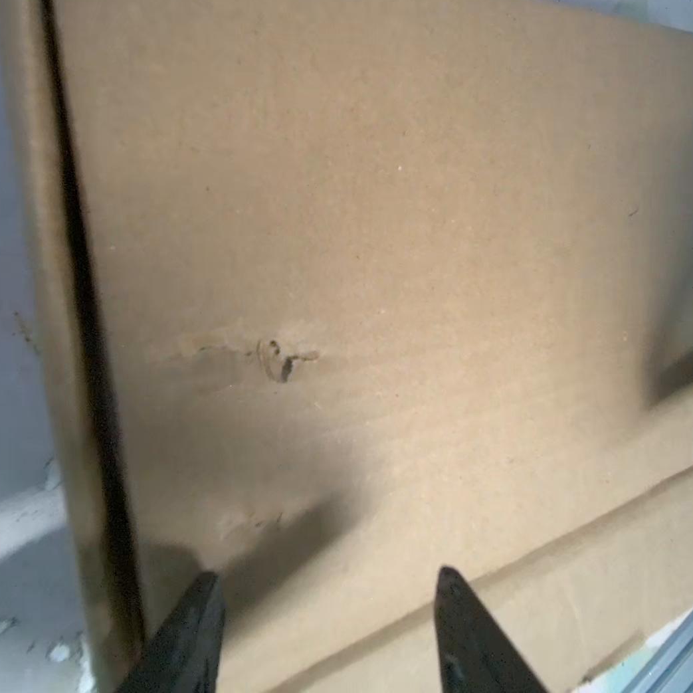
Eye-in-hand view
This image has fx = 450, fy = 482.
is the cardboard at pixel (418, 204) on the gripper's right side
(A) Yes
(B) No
A
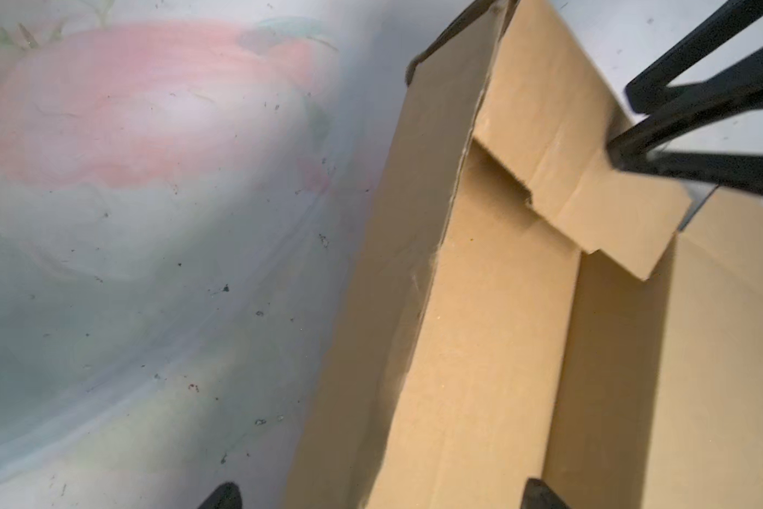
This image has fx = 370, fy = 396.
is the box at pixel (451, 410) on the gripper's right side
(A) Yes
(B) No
A
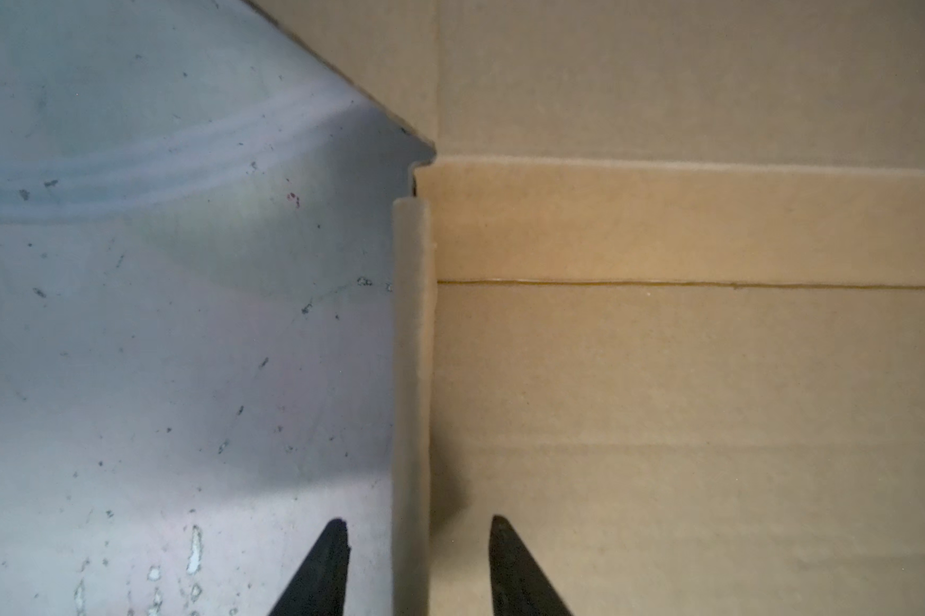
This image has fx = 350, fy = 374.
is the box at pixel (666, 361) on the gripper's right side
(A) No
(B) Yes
B
